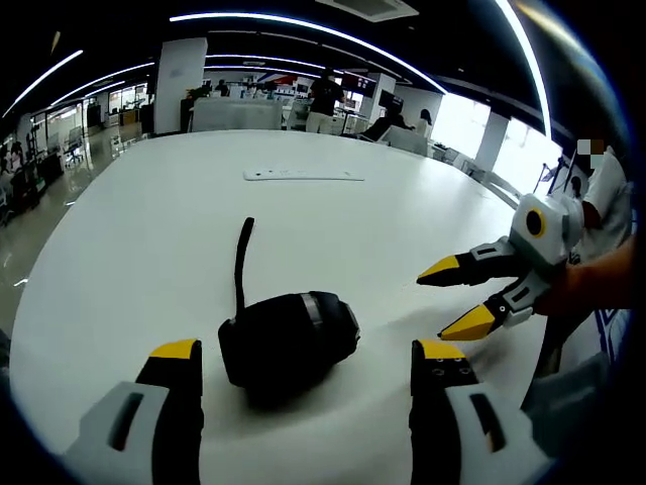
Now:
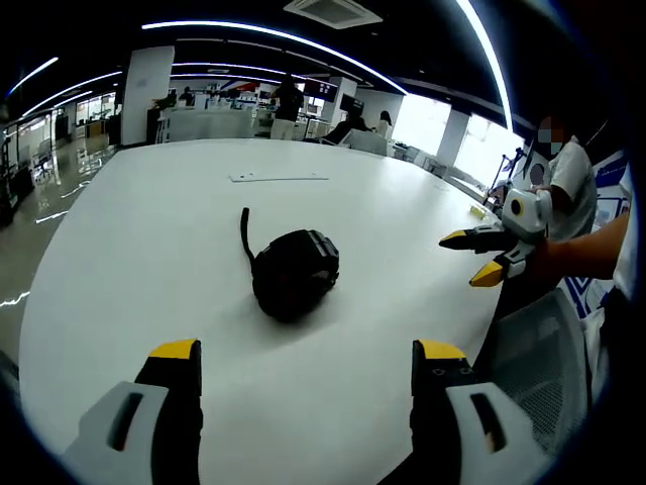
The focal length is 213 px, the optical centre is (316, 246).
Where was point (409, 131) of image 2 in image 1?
[447, 132]
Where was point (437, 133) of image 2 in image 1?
[476, 136]
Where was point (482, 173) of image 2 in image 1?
[521, 181]
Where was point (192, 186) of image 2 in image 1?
[198, 184]
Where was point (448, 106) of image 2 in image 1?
[488, 108]
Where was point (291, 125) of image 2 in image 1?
[327, 119]
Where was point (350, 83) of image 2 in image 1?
[389, 79]
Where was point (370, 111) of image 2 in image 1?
[410, 109]
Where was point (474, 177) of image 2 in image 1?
[512, 184]
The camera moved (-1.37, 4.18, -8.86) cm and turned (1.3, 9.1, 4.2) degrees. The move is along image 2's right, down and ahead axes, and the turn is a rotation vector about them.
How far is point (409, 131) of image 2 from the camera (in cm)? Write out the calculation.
Match in image 1: (447, 132)
Lens distortion: too large to triangulate
Depth by eye ≈ 539.3 cm
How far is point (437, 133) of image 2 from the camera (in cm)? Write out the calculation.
Match in image 1: (476, 136)
Lens distortion: too large to triangulate
Depth by eye ≈ 474.0 cm
